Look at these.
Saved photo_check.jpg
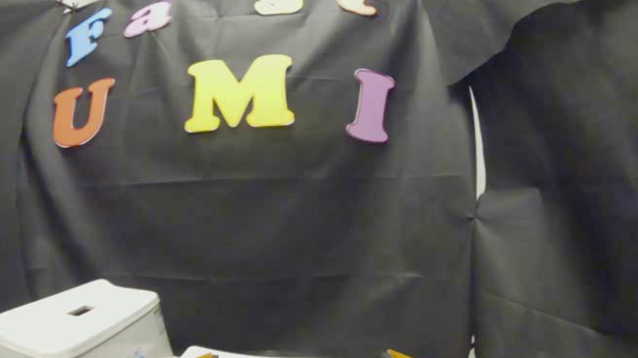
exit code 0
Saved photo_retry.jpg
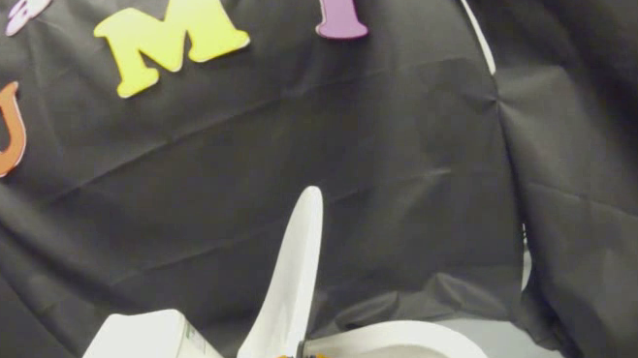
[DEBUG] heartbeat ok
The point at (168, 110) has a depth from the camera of 78.6 cm.
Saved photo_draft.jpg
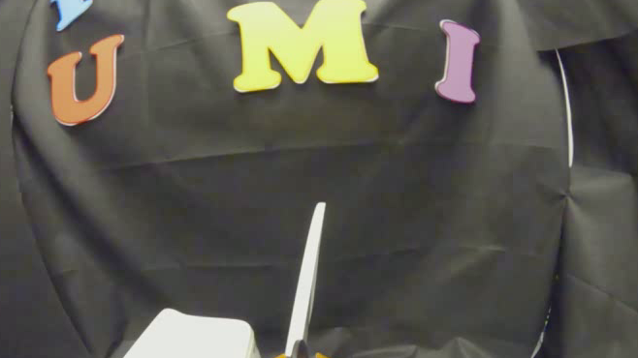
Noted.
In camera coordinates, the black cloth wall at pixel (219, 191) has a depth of 89.7 cm.
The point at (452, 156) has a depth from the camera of 91.1 cm.
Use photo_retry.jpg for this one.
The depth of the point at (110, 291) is 90.5 cm.
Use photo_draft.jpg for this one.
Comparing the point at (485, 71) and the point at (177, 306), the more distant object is the point at (177, 306).
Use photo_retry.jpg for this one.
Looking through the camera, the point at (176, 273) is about 95.3 cm away.
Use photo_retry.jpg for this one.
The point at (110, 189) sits 80.7 cm from the camera.
